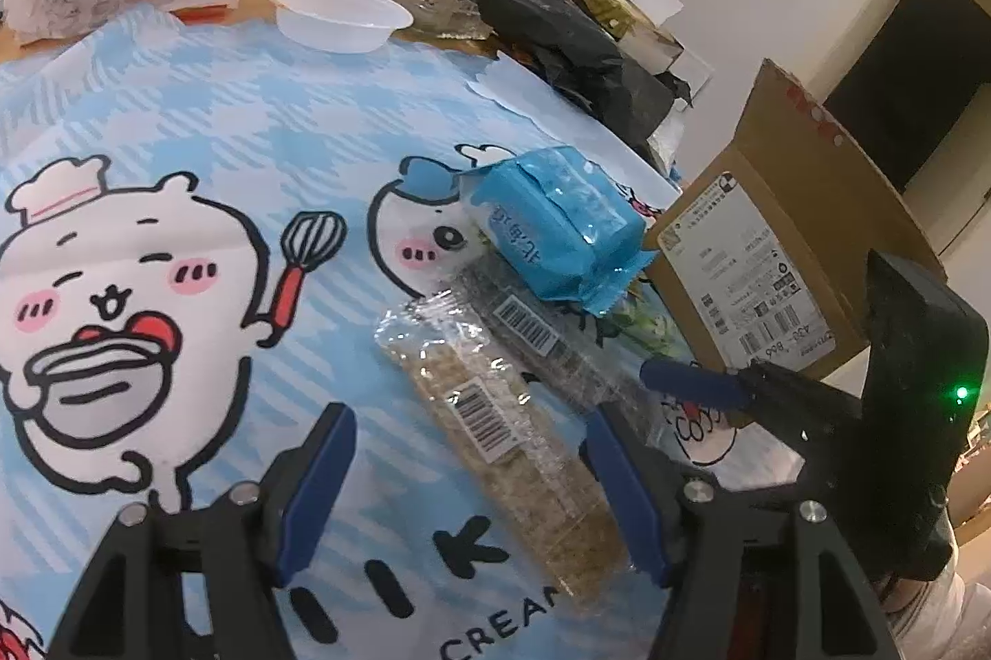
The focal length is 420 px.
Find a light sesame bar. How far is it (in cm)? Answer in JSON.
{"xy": [509, 445], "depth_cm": 16.0}
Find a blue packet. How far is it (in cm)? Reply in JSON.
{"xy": [557, 232], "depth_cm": 18.1}
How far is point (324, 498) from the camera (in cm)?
8.7
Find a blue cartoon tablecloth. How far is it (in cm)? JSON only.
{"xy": [199, 122], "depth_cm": 19.1}
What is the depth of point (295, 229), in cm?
17.8
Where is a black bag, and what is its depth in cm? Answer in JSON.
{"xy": [564, 40], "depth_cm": 37.0}
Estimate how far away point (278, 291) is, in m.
0.156
